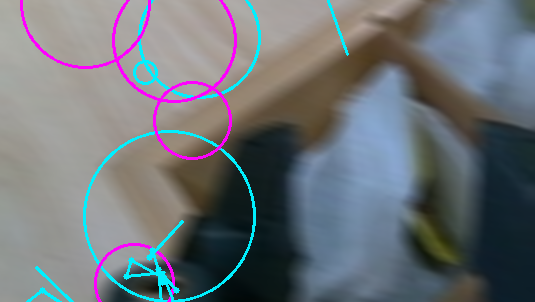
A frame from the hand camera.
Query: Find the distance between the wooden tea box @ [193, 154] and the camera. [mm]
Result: Approximately 164 mm.
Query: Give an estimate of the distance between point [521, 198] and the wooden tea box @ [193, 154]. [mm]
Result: Approximately 100 mm.
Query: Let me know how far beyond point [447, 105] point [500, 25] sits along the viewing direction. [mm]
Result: Approximately 25 mm.
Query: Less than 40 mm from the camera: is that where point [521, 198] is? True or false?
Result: False.
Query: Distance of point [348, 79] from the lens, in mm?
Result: Approximately 175 mm.
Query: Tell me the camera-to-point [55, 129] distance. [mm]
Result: Approximately 282 mm.
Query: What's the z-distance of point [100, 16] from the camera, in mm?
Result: Approximately 317 mm.
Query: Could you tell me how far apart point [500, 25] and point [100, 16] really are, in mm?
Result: Approximately 200 mm.
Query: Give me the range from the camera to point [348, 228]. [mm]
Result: Approximately 149 mm.
